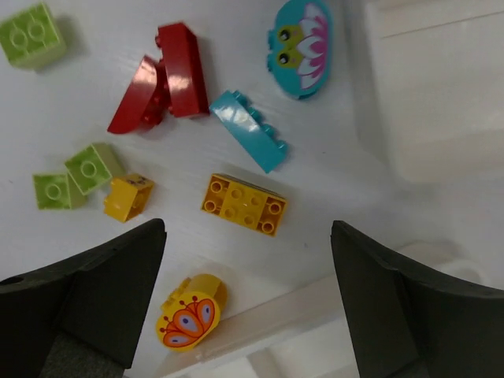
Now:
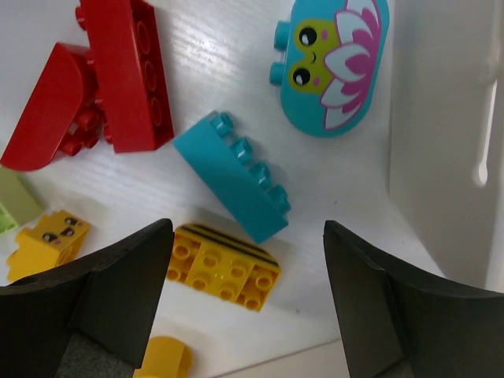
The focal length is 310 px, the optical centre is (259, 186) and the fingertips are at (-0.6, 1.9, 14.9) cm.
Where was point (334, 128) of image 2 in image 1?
[307, 88]
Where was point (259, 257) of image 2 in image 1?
[271, 193]
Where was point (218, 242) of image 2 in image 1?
[241, 182]
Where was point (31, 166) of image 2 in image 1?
[125, 130]
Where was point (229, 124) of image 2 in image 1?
[244, 98]
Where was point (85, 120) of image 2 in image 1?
[157, 99]
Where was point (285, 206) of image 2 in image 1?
[285, 148]
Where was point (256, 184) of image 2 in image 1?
[263, 132]
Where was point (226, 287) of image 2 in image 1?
[248, 214]
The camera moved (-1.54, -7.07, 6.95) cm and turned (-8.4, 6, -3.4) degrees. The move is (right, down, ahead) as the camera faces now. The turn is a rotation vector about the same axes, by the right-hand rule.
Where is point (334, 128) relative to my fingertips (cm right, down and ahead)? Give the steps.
In image 1: (307, 88)
Lens distortion: small
Without the rotation = (307, 88) rotated by (8.4, -6, 3.4) degrees = (283, 39)
Parallax in y = 39 - 128 = -89 px
Pixels from centre = 39 - 186 = -147 px
Depth = (focal length * move down - pixels from centre * move ahead) / parallax = (310 * (-7.07) - (-147) * 6.95) / (-89) = (-2191.7 - (-1021.65)) / (-89) = -1170.05 / (-89) = 13.1 cm
Right of the camera = (x - centre x) * depth / focal length = (334 - 259) * 13.1 / 310 = 3.2 cm
Down from the camera = (y - centre y) * depth / focal length = (128 - 186) * 13.1 / 310 = -2.5 cm
Offset = (right, down, depth) - fingertips = (3.2, -2.5, 13.1) - (-0.6, 1.9, 14.9) = (3.8, -4.4, -1.8) cm
If I closed now, would that point be between the fingertips? no
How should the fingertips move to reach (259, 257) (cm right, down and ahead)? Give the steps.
In image 1: (271, 193)
Lens distortion: small
Without the rotation = (271, 193) rotated by (8.4, -6, 3.4) degrees = (239, 147)
Parallax in y = 147 - 257 = -110 px
Pixels from centre = 147 - 186 = -39 px
Depth = (focal length * move down - pixels from centre * move ahead) / parallax = (310 * (-7.07) - (-39) * 6.95) / (-110) = (-2191.7 - (-271.05)) / (-110) = -1920.65 / (-110) = 17.5 cm
Right of the camera = (x - centre x) * depth / focal length = (259 - 259) * 17.5 / 310 = 0.0 cm
Down from the camera = (y - centre y) * depth / focal length = (257 - 186) * 17.5 / 310 = 4.0 cm
Offset = (right, down, depth) - fingertips = (0.0, 4.0, 17.5) - (-0.6, 1.9, 14.9) = (0.6, 2.1, 2.6) cm
If I closed now, would that point be between the fingertips? no
